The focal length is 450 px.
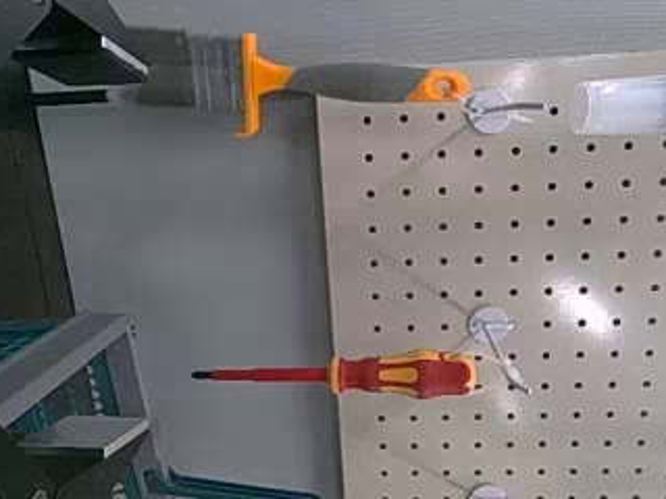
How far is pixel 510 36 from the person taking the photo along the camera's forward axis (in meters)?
0.354

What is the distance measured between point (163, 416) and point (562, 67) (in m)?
0.487

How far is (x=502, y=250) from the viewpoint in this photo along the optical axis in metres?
0.360

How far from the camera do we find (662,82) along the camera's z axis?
9.26 inches

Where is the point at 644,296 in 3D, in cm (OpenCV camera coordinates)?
(25.7, 3.9, 35.1)

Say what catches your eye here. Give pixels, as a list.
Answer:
- brush [238,84]

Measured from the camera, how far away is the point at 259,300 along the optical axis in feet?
1.414

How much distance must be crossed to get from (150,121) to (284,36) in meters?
0.138

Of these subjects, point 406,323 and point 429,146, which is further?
point 406,323

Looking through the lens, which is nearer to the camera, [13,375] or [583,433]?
[13,375]

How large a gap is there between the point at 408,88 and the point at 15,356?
0.831 ft

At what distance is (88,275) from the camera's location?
17.82 inches

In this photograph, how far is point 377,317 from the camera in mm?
387

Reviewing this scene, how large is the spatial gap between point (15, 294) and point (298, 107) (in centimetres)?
29.2

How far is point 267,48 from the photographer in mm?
383

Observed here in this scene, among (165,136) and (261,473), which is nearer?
(165,136)

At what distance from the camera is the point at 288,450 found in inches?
18.09

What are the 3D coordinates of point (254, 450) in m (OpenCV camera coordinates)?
(-0.079, 0.206, 0.465)
